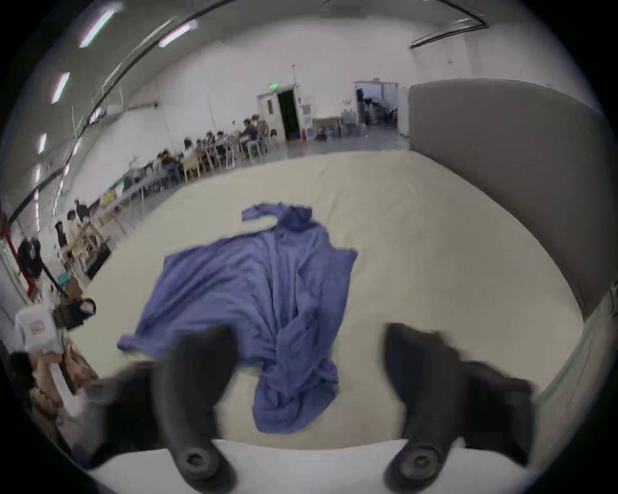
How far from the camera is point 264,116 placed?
5720 millimetres

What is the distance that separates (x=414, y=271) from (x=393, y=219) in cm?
19.3

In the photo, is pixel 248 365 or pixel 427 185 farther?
pixel 427 185

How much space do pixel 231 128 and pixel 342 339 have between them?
8180mm

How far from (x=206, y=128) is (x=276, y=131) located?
316.3 centimetres

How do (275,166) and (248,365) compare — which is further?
(275,166)

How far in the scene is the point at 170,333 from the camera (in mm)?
285

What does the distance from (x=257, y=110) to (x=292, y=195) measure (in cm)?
725.8

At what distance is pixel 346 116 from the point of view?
17.386 feet

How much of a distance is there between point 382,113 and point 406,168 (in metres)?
7.775

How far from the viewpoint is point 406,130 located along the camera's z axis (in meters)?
5.076

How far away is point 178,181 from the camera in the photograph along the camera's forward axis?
487.7 centimetres

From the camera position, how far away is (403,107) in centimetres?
463.5

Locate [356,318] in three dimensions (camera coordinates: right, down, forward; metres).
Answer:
(0.076, 0.114, 0.272)

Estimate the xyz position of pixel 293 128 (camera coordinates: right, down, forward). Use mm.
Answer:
(-615, -4764, 6305)

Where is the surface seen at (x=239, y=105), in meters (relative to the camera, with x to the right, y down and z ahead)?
(-2.696, -5.492, 5.380)

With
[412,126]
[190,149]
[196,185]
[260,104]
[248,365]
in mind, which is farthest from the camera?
[260,104]

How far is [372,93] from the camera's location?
17.391ft

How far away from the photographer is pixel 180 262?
0.467m

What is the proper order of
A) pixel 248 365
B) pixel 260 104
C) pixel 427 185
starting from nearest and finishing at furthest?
pixel 248 365 < pixel 427 185 < pixel 260 104

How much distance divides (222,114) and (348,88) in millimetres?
4964

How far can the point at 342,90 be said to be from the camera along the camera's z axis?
4.983 metres

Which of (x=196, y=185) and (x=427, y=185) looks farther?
(x=196, y=185)
